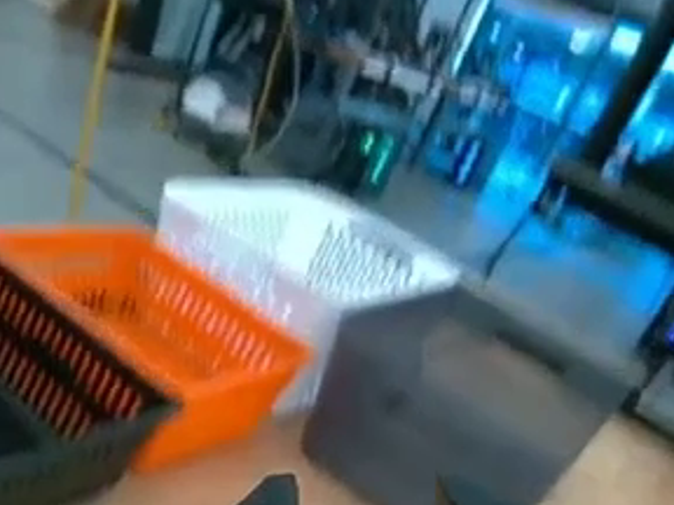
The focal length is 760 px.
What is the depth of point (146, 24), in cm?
562.9
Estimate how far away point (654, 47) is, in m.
1.12
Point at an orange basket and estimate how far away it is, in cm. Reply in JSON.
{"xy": [169, 316], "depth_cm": 45.5}
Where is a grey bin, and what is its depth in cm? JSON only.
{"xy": [459, 396], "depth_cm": 36.5}
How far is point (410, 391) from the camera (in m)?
0.37
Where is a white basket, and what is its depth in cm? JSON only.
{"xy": [263, 220], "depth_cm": 56.8}
